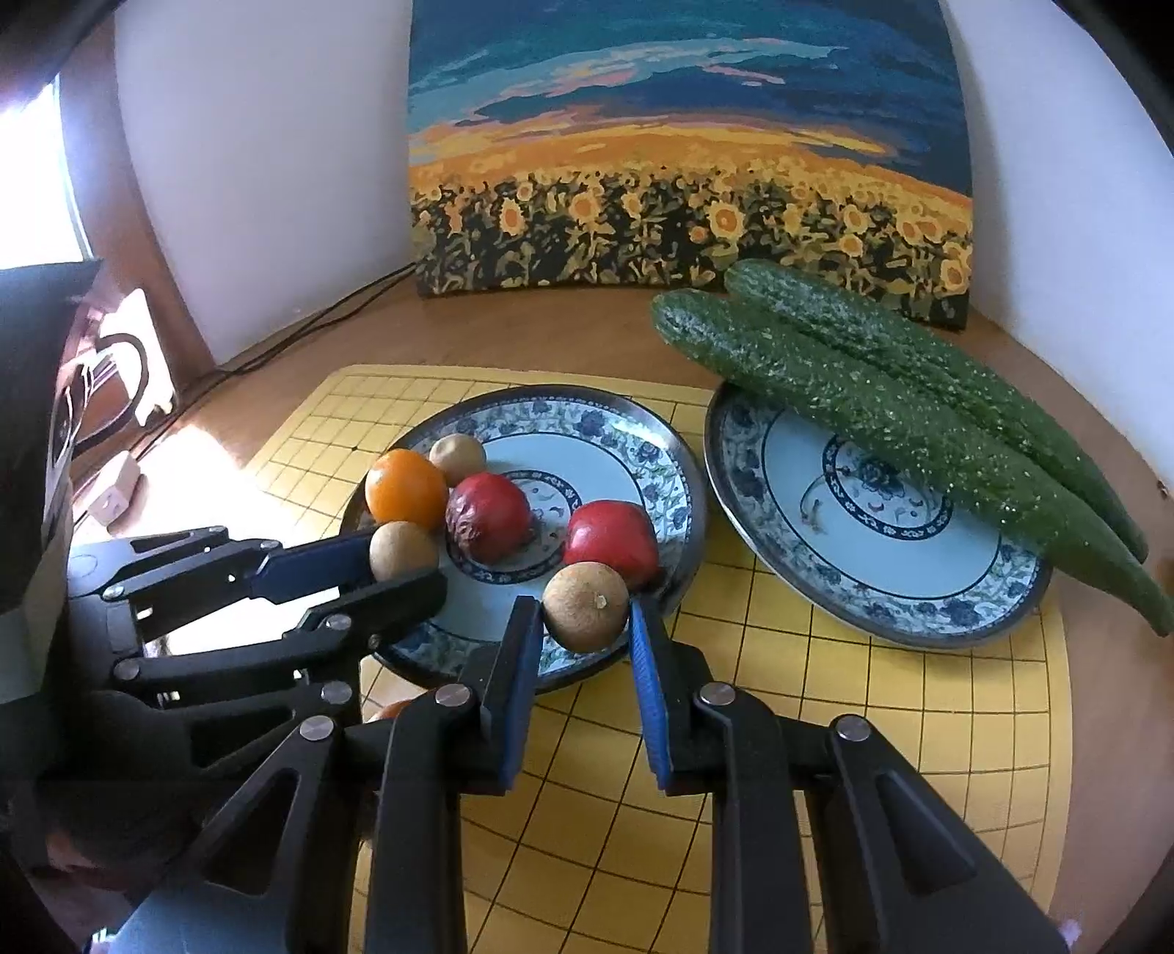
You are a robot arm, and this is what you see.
**Question:** teleop here, will the dark reddish-brown round fruit seen at <486, 518> fit between the pads at 5 centimeters open? (yes/no)
**Answer:** yes

**Question:** Let me check the distance from the dark reddish-brown round fruit seen at <486, 518> to the blue-and-white patterned ceramic plate seen at <882, 551>. Roughly is fine.
**Answer:** 14 centimeters

